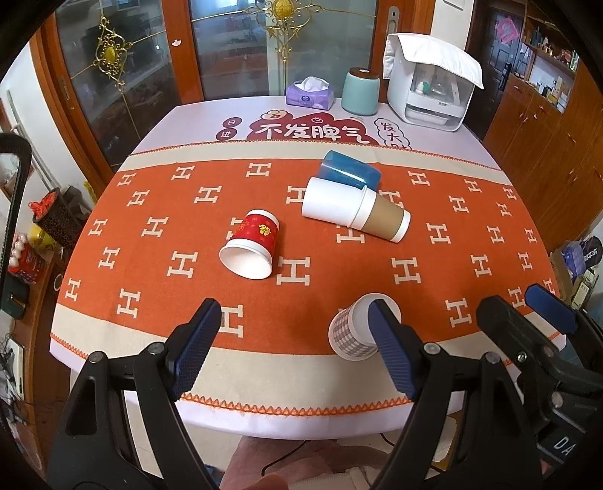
How far does the spot at <369, 298> lie from the point of view of this shot?
A. 12.8 centimeters
B. 22.6 centimeters

B. 22.6 centimeters

How far does the spot at <388, 412> lie from the point of view of this shot?
A. 147.3 centimeters
B. 41.7 centimeters
C. 22.2 centimeters
D. 78.4 centimeters

C. 22.2 centimeters

How far does the spot at <300, 311> lie from the point of view of this shot?
A. 30.8 centimeters
B. 20.9 centimeters

A. 30.8 centimeters

How far does the spot at <320, 307> lie from the point of view of this shot?
A. 31.1 centimeters
B. 50.7 centimeters
C. 82.8 centimeters

A. 31.1 centimeters

How far does the spot at <435, 160> lie from the point of view of this shot?
A. 51.8 centimeters
B. 127.8 centimeters
C. 81.3 centimeters

A. 51.8 centimeters

How far does the spot at <363, 63> lie from the point of view of this shot?
A. 95.2 centimeters
B. 139.6 centimeters
C. 44.2 centimeters
D. 64.9 centimeters

D. 64.9 centimeters

